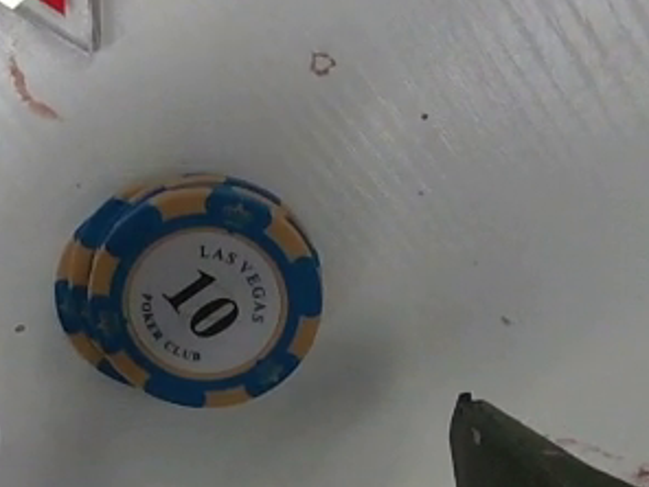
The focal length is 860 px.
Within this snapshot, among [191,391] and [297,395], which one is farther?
[297,395]

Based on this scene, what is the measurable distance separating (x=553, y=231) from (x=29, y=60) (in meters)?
0.101

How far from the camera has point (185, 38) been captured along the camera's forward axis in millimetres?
150

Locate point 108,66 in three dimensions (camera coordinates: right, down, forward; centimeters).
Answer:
(-3.8, -3.1, 15.0)

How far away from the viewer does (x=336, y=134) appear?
0.158m

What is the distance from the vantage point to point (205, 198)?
0.140 meters

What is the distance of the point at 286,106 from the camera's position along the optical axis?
155mm

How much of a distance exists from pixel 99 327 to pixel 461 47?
0.079 metres

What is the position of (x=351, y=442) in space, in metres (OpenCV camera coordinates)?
(0.006, 0.042, 0.179)

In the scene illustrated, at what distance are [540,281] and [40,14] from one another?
4.09 inches

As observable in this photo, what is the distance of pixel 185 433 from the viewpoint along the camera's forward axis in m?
0.174

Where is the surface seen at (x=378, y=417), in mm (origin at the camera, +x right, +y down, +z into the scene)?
(11, 36, 177)

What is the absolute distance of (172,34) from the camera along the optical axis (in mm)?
149

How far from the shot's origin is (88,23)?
14.2 cm

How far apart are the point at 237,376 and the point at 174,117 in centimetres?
4.7

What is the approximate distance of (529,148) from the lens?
0.162 m

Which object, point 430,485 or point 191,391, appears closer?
point 191,391

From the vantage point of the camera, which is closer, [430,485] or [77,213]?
[77,213]

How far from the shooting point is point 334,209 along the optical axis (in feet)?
0.531

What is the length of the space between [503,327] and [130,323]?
0.074m

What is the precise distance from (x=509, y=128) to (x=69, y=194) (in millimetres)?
81
